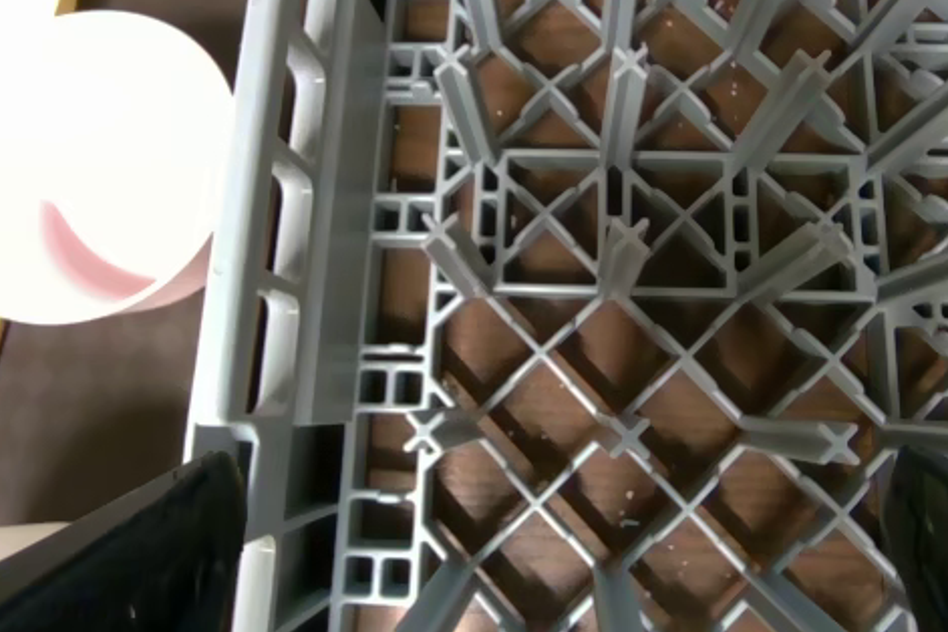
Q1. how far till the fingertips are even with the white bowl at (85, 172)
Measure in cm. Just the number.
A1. 19.5

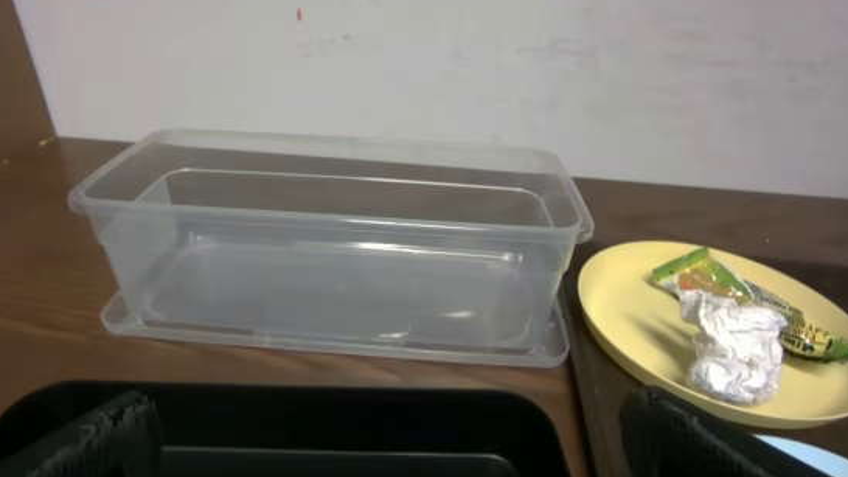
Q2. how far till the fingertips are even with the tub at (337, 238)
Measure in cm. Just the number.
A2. 20.8

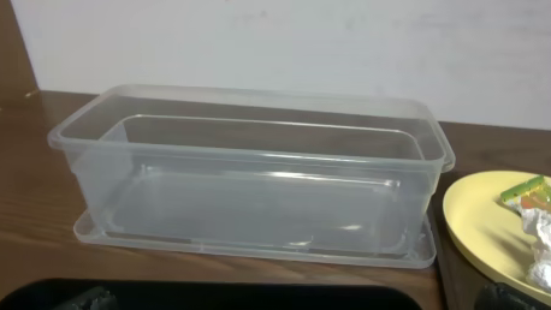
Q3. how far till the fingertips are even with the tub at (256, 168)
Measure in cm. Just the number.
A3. 20.8

